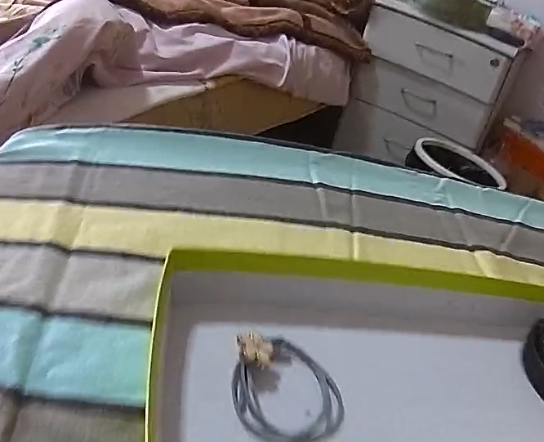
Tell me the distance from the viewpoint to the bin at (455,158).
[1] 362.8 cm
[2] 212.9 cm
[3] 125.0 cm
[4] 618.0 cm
[3] 125.0 cm
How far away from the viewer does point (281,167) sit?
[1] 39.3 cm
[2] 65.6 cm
[1] 39.3 cm
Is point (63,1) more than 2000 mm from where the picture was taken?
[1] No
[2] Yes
[1] No
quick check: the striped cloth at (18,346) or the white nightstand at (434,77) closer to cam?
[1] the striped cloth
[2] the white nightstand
[1] the striped cloth
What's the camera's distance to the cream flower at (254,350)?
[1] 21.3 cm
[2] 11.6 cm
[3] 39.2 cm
[1] 21.3 cm
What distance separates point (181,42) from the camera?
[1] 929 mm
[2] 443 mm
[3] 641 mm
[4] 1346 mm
[1] 929 mm
